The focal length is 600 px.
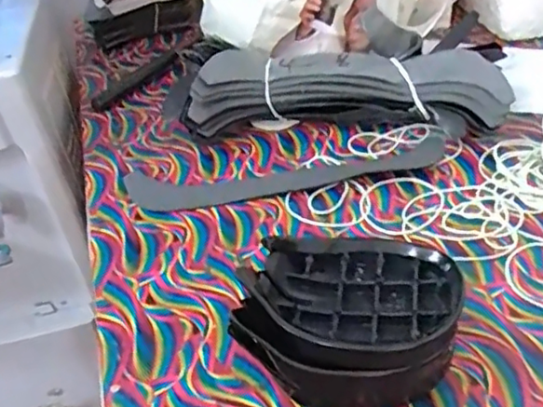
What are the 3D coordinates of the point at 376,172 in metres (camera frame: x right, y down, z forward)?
(0.097, -0.028, 0.552)

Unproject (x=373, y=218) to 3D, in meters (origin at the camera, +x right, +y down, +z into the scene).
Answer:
(0.087, 0.013, 0.512)

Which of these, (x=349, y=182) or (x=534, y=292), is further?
(x=349, y=182)

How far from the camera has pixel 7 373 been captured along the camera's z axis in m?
0.86

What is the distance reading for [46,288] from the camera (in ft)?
2.69

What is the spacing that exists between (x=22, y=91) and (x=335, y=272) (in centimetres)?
40.5

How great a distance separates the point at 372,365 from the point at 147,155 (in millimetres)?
367

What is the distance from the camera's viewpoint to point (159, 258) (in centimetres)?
49.7

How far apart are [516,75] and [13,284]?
2.233ft

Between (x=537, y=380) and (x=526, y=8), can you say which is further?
(x=526, y=8)

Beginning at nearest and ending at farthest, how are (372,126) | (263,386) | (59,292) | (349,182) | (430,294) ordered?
(430,294), (263,386), (349,182), (372,126), (59,292)

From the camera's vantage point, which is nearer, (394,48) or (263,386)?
(263,386)

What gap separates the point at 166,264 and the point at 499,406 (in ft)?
0.88

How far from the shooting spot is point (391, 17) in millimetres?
603

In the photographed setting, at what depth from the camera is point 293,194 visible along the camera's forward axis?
0.54m

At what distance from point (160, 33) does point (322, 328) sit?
0.64 m

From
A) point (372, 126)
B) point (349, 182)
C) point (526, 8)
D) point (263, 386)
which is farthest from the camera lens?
point (526, 8)

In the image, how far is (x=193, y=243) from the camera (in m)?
0.51

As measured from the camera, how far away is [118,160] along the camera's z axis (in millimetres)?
613

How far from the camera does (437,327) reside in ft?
1.09

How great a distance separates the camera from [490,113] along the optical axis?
22.13 inches

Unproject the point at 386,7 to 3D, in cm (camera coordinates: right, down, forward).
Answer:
(11.4, -19.5, 59.8)

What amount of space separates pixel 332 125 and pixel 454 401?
326mm
